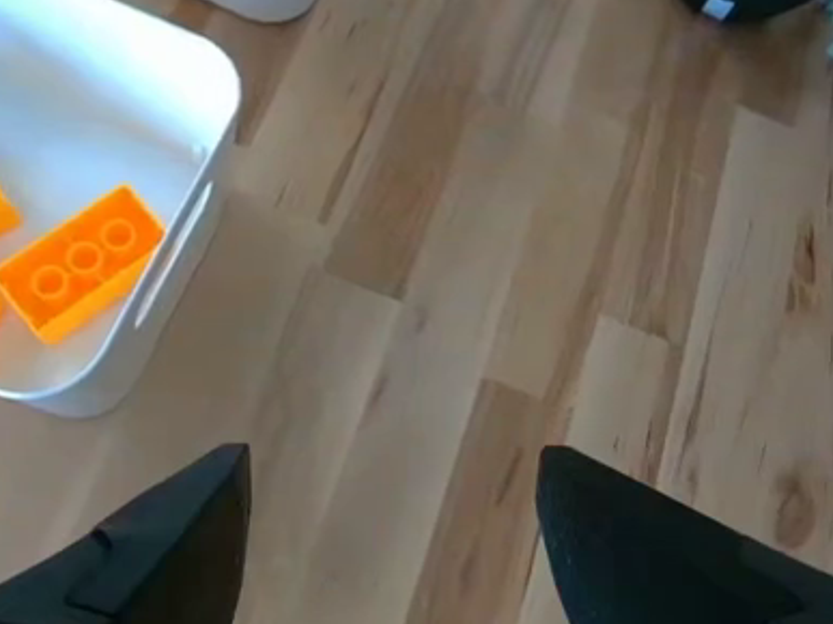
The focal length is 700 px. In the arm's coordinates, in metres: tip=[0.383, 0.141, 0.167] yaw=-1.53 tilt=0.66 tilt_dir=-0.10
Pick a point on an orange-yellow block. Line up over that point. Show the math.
Orange-yellow block: at (72, 274)
Going straight down, the gripper lands at: (324, 542)
Gap right in the picture ≈ -0.100 m
Gap up in the picture ≈ 0.099 m
Picture right, in the arm's axes = (cos(yaw), sin(yaw)) = (cos(-1.53), sin(-1.53)) = (0.041, -0.999)
Picture up, in the arm's axes = (-sin(yaw), cos(yaw)) = (0.999, 0.041)
Move = gap right × picture right + gap up × picture up = -0.100 × (0.041, -0.999) + 0.099 × (0.999, 0.041) = (0.095, 0.104) m
Target = tip + move = (0.383, 0.141) + (0.095, 0.104) = (0.478, 0.245) m
Length of the move = √(0.095² + 0.104²) = 0.141 m
Lined up before moving (within 0.02 m)? 0.141 ≥ 0.02, so no
